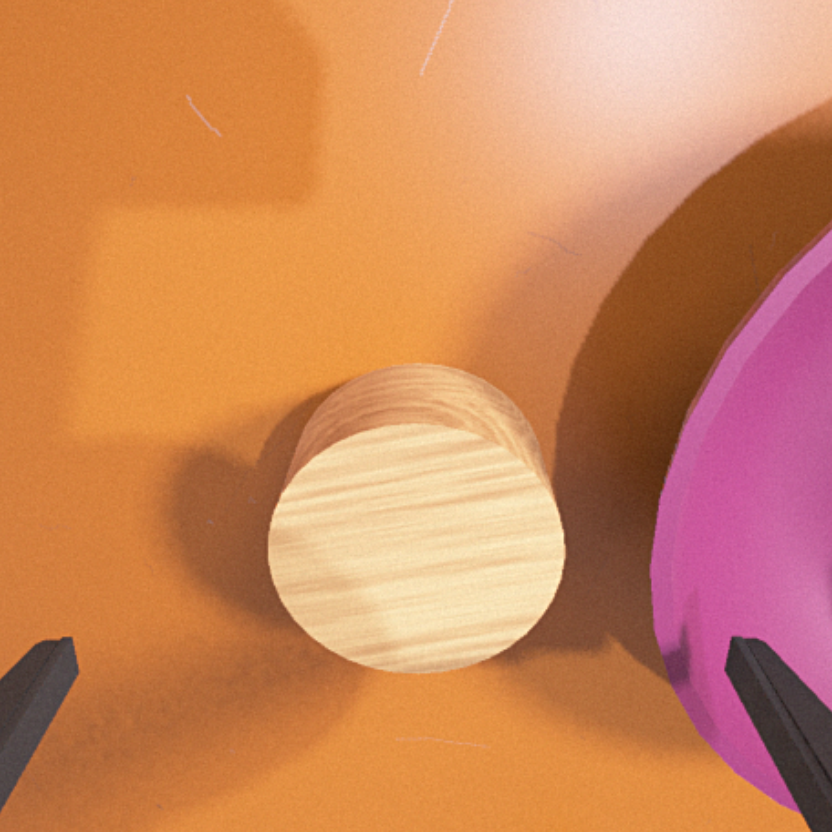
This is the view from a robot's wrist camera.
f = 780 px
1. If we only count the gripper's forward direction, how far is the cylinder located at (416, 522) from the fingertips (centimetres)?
1.3 cm
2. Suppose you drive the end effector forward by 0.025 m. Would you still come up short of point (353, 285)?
Yes
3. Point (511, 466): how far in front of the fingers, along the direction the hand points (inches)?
0.5 in
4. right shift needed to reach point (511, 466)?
Yes
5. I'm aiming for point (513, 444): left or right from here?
Right
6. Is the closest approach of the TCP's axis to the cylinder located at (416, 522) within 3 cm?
Yes
